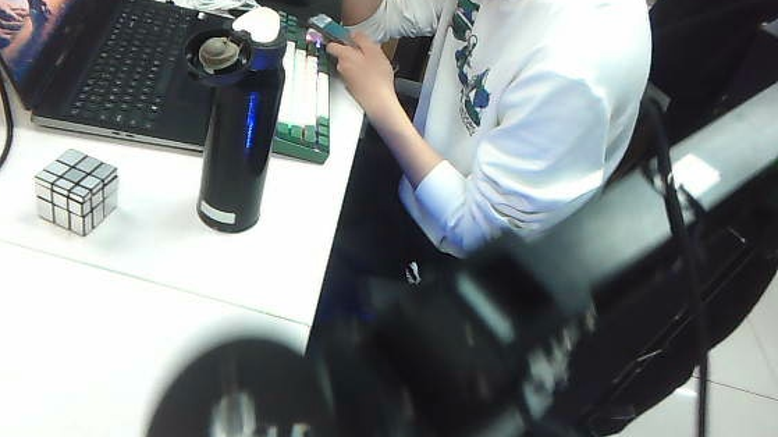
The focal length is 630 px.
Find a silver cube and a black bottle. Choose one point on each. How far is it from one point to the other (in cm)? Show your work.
Silver cube: pixel (75, 191), depth ≈ 64.1 cm
Black bottle: pixel (238, 132), depth ≈ 65.0 cm
Offset in the image plane ≈ 17.3 cm
Depth offset = 65.0 - 64.1 = 0.9 cm
Distance = sqrt(offset in the image plane^2 + depth offset^2) = sqrt(17.3^2 + 0.9^2) = 17.3 cm
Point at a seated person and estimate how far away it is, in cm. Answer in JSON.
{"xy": [514, 84], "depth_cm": 84.3}
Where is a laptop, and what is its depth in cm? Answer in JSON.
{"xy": [84, 14], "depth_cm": 97.4}
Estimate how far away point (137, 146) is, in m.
0.802
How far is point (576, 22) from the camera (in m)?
0.800
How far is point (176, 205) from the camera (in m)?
0.744
